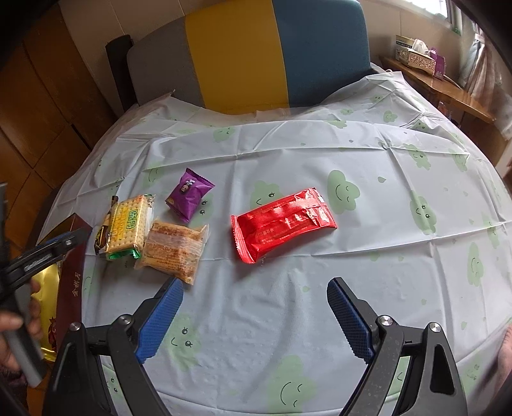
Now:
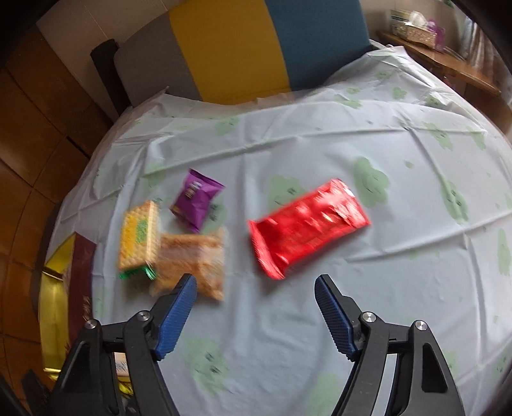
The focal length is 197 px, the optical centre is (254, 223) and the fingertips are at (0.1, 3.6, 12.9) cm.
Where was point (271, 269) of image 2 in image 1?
[246, 258]
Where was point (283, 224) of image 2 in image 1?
[260, 221]
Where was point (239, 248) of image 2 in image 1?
[220, 238]
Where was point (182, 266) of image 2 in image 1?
[166, 249]
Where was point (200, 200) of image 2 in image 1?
[193, 195]
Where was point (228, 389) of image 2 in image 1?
[198, 362]
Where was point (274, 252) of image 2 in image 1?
[249, 243]
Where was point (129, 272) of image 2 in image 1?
[117, 253]
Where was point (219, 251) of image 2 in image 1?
[198, 243]
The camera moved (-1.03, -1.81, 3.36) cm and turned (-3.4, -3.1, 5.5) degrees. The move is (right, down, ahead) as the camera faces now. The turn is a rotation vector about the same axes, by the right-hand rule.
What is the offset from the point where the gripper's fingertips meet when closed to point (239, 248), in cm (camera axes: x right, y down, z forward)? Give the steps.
Match in image 1: (220, 238)
Lens distortion: small
Corrected for the turn = (220, 238) rotated by (3.4, 3.1, -5.5) degrees = (232, 229)
Parallax in y = 229 - 248 = -19 px
Pixels from centre = 229 - 223 = 6 px
Depth = (focal length * move down - pixels from centre * move ahead) / parallax = (197 * (-1.81) - 6 * 3.36) / (-19) = (-356.57 - 20.16) / (-19) = -376.73 / (-19) = 19.8 cm
Right of the camera = (x - centre x) * depth / focal length = (239 - 254) * 19.8 / 197 = -1.5 cm
Down from the camera = (y - centre y) * depth / focal length = (248 - 223) * 19.8 / 197 = 2.5 cm
Offset = (right, down, depth) - fingertips = (-1.5, 2.5, 19.8) - (0.1, 3.6, 12.9) = (-1.6, -1.1, 6.9) cm
Would closing now pinch that exact spot? no
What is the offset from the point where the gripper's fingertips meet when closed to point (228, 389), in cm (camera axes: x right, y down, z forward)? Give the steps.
Match in image 1: (198, 362)
Lens distortion: too large to triangulate
Depth ~ 13.3 cm
Right of the camera ~ -2.4 cm
Down from the camera ~ 15.4 cm
Offset = (right, down, depth) - fingertips = (-2.4, 15.4, 13.3) - (0.1, 3.6, 12.9) = (-2.5, 11.8, 0.4) cm
Would closing now pinch that exact spot? no
